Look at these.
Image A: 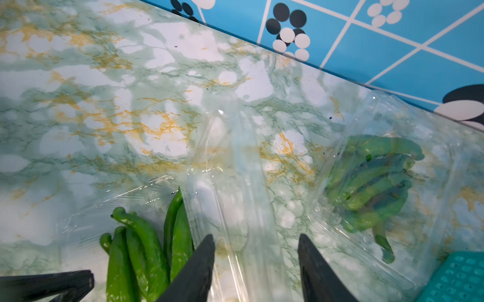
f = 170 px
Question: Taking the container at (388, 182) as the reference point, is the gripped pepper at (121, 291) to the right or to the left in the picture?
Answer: left

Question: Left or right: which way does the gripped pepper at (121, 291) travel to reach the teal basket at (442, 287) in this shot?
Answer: right

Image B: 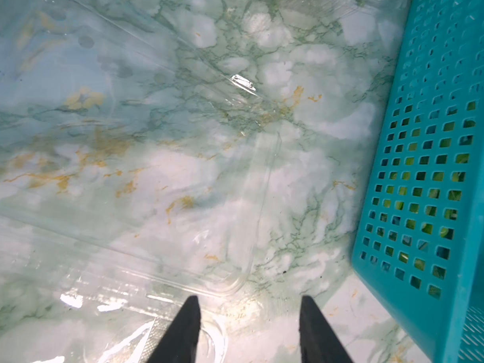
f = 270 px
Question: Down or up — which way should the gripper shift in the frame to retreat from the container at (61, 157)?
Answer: down

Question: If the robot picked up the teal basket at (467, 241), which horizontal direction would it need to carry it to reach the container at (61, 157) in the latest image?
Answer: left

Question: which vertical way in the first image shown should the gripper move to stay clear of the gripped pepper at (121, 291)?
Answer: up

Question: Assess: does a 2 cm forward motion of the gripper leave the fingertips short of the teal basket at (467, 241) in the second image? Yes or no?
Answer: yes

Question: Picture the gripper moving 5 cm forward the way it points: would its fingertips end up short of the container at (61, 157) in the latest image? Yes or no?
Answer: yes

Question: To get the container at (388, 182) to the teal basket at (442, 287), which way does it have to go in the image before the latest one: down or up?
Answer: down

